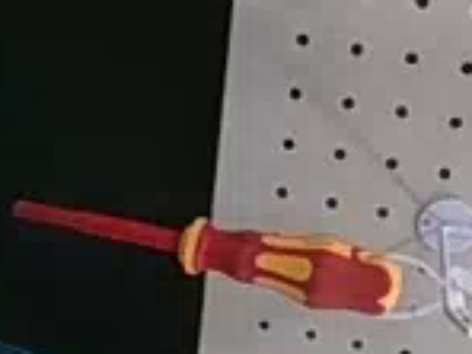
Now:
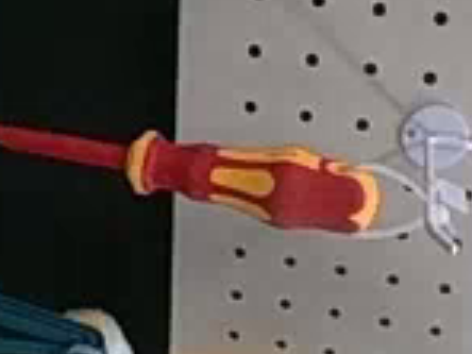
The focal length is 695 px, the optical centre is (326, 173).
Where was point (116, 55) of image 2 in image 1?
[160, 142]
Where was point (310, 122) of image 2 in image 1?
[335, 209]
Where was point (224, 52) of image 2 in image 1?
[261, 144]
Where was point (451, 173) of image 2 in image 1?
[462, 259]
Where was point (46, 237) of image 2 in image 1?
[81, 304]
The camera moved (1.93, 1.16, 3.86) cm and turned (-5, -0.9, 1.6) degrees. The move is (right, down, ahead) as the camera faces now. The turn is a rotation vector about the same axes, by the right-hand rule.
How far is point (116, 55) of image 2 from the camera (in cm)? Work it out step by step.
Match in image 1: (160, 142)
Lens distortion: small
With the camera's turn undone = (160, 142) rotated by (5, 0.9, -1.6) degrees = (169, 86)
Parallax in x = 169 - 116 = 53 px
Pixels from centre = 169 - 326 = -157 px
Depth = (focal length * move right - pixels from centre * move ahead) / parallax = (695 * 1.93 - (-157) * 3.86) / 53 = (1341.35 - (-606.02)) / 53 = 1947.37 / 53 = 36.7 cm
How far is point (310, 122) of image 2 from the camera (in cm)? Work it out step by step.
Match in image 1: (335, 209)
Lens distortion: small
With the camera's turn undone = (335, 209) rotated by (5, 0.9, -1.6) degrees = (346, 148)
Parallax in x = 346 - 310 = 36 px
Pixels from centre = 346 - 326 = 20 px
Depth = (focal length * move right - pixels from centre * move ahead) / parallax = (695 * 1.93 - 20 * 3.86) / 36 = (1341.35 - 77.2) / 36 = 1264.15 / 36 = 35.1 cm
